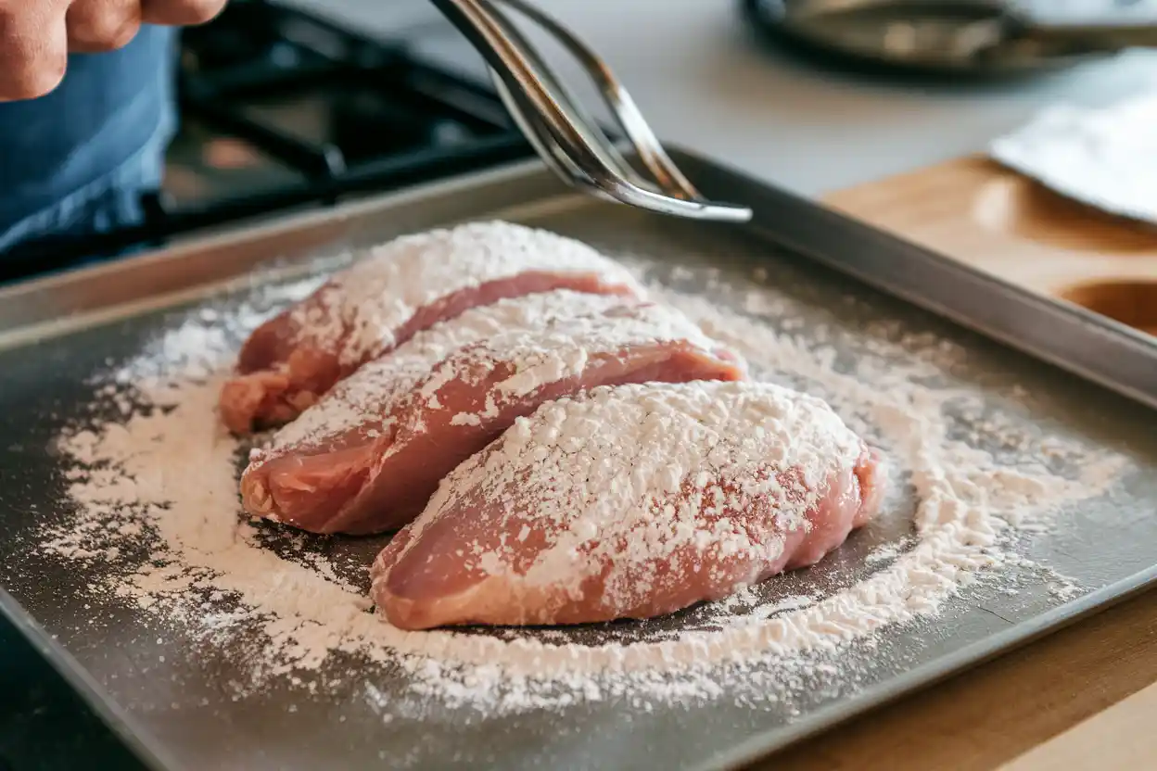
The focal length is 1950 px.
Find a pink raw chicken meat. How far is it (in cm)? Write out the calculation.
Pixel: (632, 508)
Edges: (372, 570), (868, 448)
Size in the image = sqrt((868 - 372)^2 + (570 - 448)^2) = 511 px
Real size ≈ 16.5 cm
Depth = focal length * real size / size in the image = 1950 * 16.5 / 511 = 63.0 cm
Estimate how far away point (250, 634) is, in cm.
61.2
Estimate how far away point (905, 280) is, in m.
0.817
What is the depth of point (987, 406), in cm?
73.9
